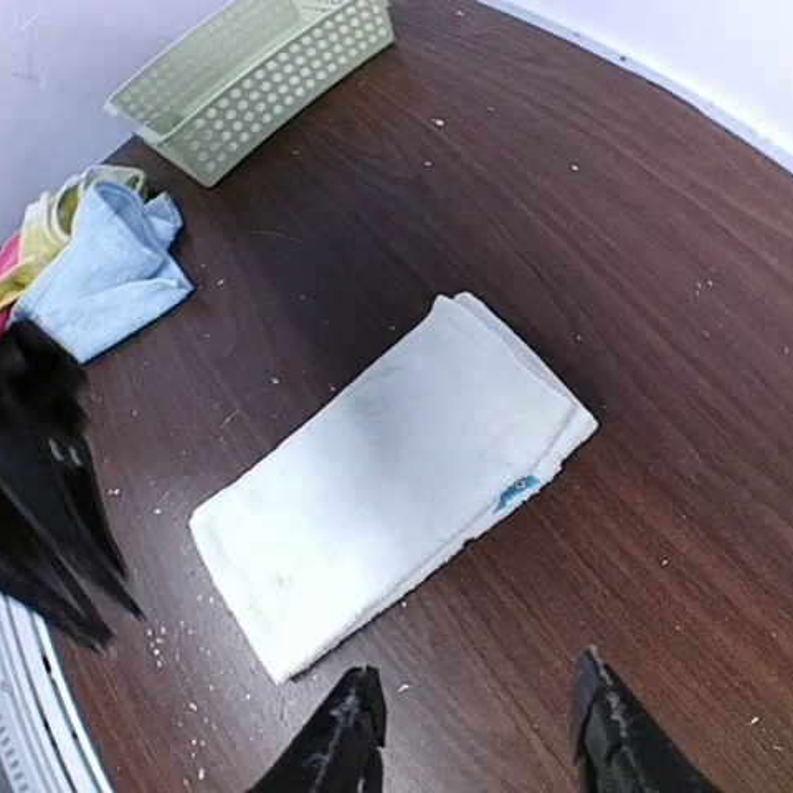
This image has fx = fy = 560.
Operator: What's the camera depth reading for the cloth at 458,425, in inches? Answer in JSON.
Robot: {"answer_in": 12.8}
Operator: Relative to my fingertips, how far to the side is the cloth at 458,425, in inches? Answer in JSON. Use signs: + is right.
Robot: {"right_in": -0.3}
